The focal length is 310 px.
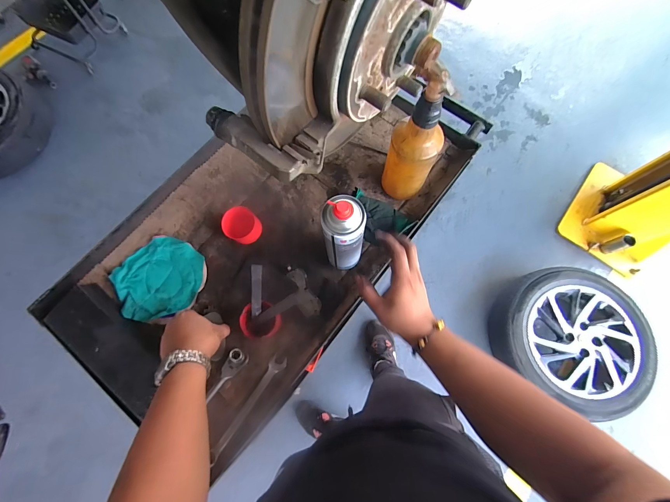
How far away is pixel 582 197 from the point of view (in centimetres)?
151.5

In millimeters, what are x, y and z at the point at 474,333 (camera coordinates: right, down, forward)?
(616, 364, 1372)

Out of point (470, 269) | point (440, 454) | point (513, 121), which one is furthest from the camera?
point (513, 121)

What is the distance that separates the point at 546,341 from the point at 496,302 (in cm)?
21.8

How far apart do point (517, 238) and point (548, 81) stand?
3.235 ft

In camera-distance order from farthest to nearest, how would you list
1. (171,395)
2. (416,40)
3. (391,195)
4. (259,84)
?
(391,195), (171,395), (416,40), (259,84)

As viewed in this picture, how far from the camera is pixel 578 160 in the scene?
62.84 inches

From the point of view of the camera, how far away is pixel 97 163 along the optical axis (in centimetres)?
154.7

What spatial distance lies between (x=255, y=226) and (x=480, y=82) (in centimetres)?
169.4

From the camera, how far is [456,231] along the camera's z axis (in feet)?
4.930

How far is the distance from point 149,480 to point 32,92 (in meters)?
2.040

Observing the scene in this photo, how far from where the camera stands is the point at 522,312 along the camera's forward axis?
1.207 metres

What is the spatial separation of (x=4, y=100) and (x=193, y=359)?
1912 mm

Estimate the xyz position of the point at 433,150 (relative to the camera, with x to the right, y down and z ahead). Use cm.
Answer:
(16.0, -16.4, 50.7)

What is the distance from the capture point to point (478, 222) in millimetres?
1515

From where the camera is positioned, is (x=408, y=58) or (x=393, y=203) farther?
(x=393, y=203)

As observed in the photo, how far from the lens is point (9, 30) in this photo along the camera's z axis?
1749 millimetres

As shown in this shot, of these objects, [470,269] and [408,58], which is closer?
[408,58]

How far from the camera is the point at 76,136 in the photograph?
1532 millimetres

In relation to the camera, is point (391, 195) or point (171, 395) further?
point (391, 195)

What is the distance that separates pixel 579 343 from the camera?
117.2cm

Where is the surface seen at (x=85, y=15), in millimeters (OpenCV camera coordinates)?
(-1264, -1191, 1574)

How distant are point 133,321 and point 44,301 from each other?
0.166 m
